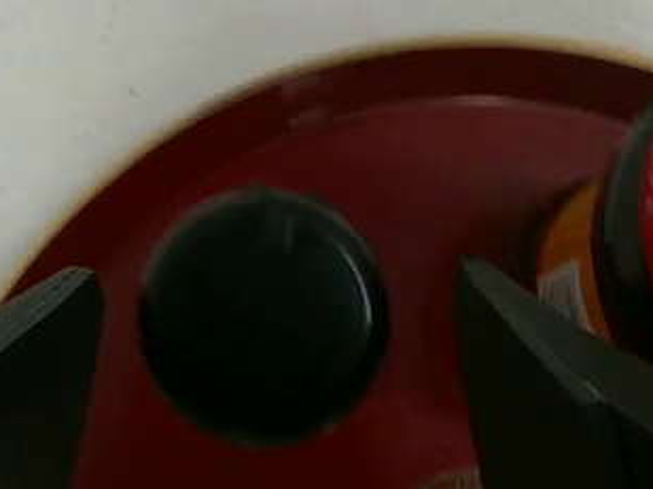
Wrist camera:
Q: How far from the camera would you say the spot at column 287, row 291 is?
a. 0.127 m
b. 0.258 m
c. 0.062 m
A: a
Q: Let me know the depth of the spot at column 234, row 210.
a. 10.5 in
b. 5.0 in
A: b
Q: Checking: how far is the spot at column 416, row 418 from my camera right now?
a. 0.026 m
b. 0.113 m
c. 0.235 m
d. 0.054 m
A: c
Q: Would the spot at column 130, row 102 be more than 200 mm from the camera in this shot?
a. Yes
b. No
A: a
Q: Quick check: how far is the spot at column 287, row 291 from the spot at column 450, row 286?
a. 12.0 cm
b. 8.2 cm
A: a
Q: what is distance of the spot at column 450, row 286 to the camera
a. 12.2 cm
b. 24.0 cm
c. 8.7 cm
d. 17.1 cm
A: b
